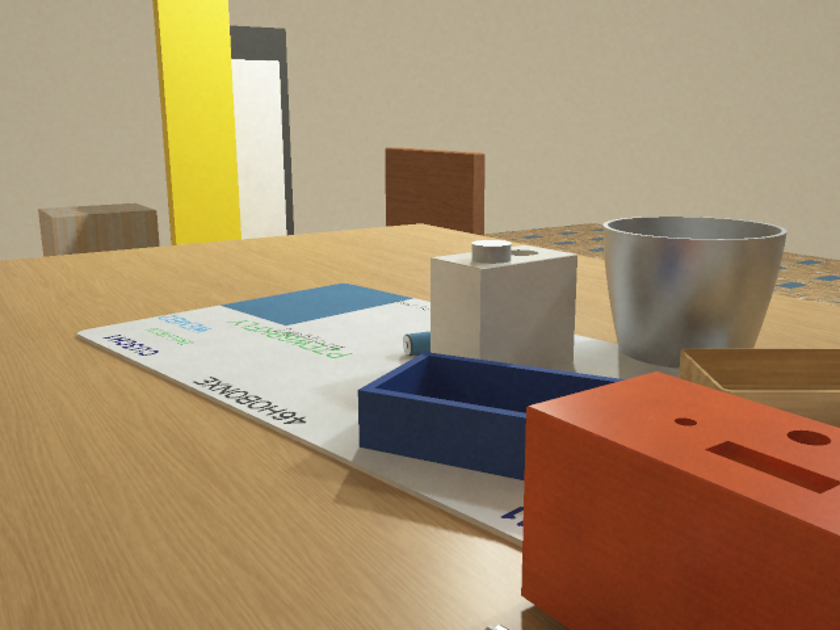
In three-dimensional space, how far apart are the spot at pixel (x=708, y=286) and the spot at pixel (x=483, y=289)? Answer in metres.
0.134 m.
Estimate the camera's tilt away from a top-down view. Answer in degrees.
76°.
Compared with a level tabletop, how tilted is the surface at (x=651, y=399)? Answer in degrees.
0°.
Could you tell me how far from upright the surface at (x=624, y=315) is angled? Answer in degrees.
12°.
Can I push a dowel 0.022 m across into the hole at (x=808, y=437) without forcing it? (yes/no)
No.
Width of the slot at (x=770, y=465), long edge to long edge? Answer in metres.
0.011 m.
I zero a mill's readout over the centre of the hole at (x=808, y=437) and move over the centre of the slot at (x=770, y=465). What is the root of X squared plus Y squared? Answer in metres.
0.026 m.
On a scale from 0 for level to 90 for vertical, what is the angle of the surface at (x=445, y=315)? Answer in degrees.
90°.
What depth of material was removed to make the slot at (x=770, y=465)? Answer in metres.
0.003 m.
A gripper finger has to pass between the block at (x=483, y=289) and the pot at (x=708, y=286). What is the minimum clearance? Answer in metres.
0.026 m.
